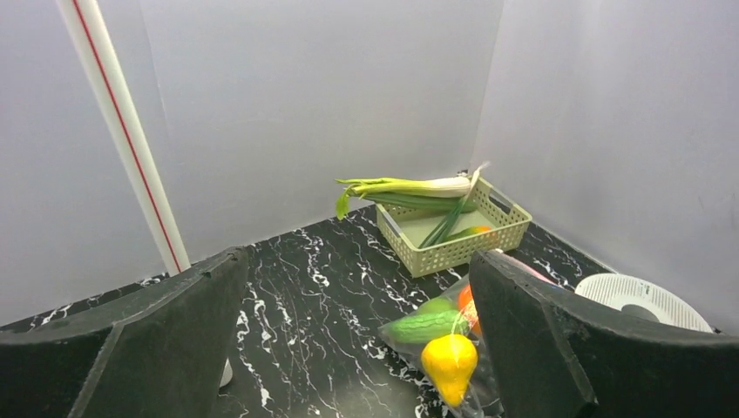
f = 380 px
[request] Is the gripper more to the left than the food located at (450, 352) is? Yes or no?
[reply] Yes
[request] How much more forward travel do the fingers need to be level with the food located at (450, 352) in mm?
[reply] 95
